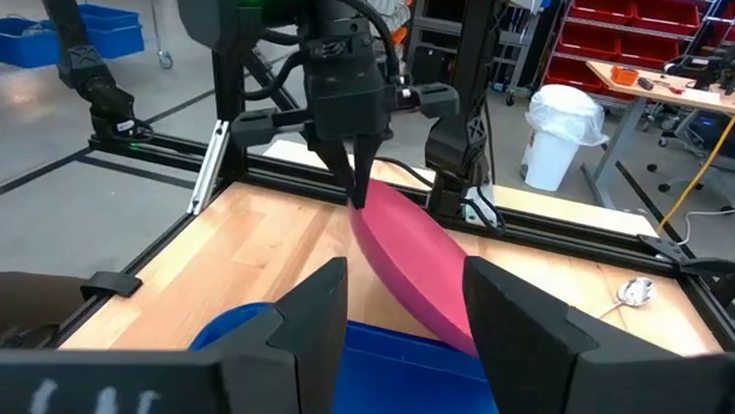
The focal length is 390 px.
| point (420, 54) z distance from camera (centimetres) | 369.4 |
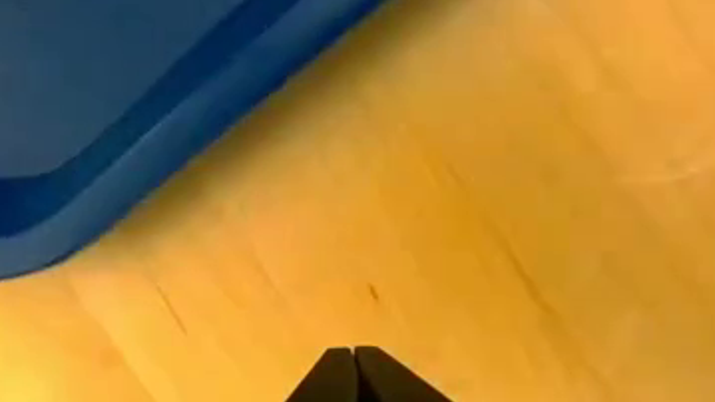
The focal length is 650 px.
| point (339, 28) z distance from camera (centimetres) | 10.9 |
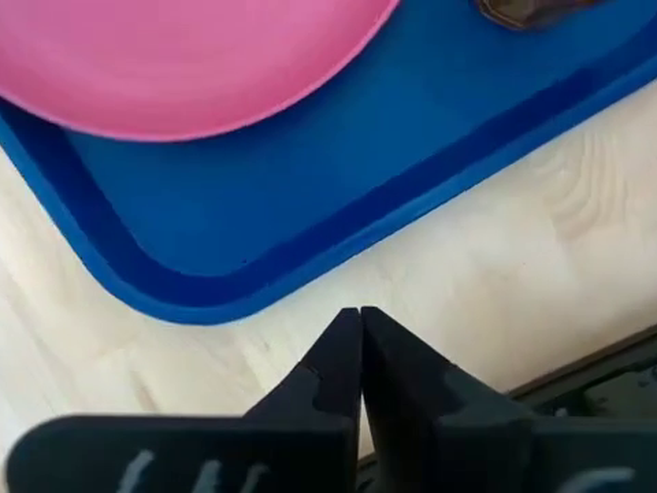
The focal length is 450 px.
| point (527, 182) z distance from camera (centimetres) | 23.2 |
